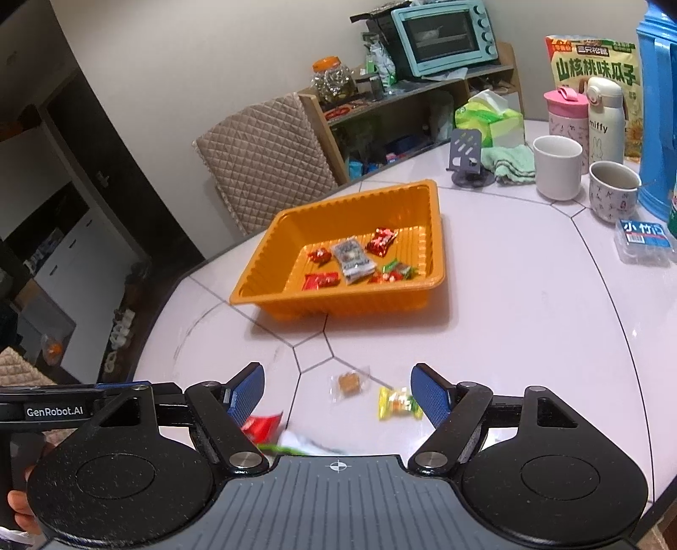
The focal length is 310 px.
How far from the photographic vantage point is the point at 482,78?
1033mm

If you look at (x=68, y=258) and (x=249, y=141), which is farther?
(x=68, y=258)

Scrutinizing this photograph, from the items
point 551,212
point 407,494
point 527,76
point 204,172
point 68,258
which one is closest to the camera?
point 407,494

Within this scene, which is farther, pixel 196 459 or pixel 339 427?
pixel 339 427

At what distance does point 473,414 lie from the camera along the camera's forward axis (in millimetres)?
73

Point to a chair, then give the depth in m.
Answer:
(258, 165), 1.108 m

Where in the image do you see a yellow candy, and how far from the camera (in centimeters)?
(397, 404), 28.8 centimeters

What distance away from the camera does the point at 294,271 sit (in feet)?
1.679

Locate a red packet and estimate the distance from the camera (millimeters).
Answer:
(262,425), 302 millimeters

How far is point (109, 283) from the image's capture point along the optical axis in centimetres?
228.1

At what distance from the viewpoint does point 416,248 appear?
0.440 meters

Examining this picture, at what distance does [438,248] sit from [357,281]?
138 millimetres

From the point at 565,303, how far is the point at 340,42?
134.3 centimetres

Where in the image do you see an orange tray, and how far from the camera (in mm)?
(292, 220), 531 mm

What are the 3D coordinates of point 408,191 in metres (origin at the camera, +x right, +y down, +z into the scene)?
(0.105, -0.150, 0.446)

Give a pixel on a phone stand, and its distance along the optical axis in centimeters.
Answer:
(467, 159), 47.3 centimeters

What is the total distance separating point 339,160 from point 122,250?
2700 mm

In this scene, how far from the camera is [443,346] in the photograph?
0.325 m

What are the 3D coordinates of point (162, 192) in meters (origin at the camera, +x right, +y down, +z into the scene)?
(-0.816, -0.464, 1.257)

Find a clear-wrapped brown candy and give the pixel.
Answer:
(348,382)

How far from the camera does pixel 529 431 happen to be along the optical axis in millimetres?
60

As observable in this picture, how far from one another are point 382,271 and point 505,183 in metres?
0.289

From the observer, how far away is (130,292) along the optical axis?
7.928 ft
